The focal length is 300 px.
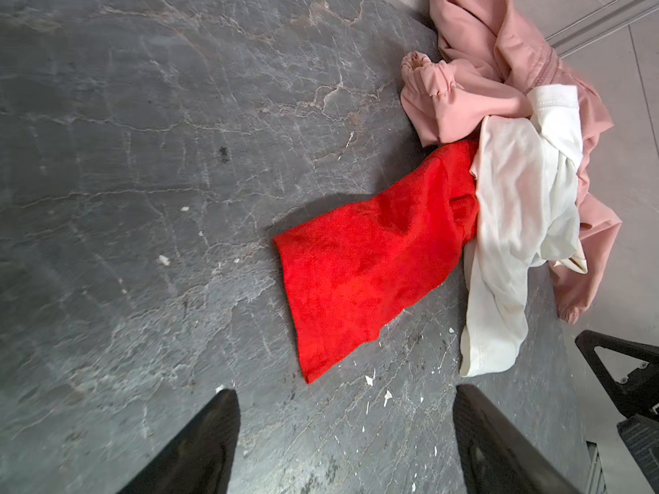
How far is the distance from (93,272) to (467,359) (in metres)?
0.31

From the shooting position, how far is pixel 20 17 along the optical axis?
0.13 m

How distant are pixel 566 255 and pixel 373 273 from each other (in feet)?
0.83

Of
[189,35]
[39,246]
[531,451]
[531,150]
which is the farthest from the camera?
[531,150]

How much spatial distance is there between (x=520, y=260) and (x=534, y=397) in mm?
226

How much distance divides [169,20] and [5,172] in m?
0.11

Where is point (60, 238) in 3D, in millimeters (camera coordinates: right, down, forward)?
(-109, -3, 131)

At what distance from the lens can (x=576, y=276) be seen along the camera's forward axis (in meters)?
0.51

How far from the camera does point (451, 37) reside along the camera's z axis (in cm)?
33.5

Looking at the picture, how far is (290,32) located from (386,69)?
116 mm

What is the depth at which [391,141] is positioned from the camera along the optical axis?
11.21 inches

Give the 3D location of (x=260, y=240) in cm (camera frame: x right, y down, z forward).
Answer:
(-4.1, -0.4, 18.7)

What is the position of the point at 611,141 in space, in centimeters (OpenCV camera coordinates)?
(50.7, -17.7, 50.5)

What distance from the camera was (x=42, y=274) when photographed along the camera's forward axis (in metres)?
0.13

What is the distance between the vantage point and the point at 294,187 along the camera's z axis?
0.683 ft

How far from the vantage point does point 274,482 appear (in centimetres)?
17.4

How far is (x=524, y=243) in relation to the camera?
306 mm

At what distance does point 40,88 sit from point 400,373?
0.27 meters

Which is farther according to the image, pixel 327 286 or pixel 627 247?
pixel 627 247

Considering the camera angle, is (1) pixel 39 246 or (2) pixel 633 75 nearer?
(1) pixel 39 246

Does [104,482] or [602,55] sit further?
[602,55]

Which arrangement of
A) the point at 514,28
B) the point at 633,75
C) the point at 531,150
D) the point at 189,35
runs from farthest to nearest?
the point at 633,75, the point at 514,28, the point at 531,150, the point at 189,35

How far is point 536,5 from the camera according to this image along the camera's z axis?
422mm
